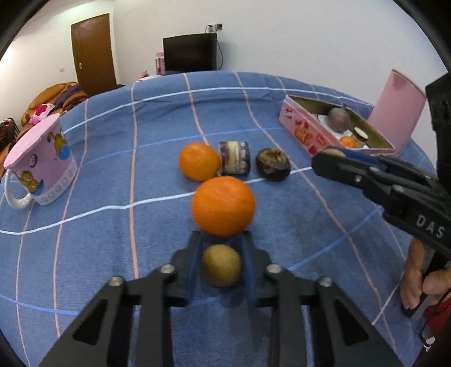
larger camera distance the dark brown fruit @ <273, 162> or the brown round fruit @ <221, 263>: the dark brown fruit
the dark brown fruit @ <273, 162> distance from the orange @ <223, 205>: 9 cm
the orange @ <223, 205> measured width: 4 cm
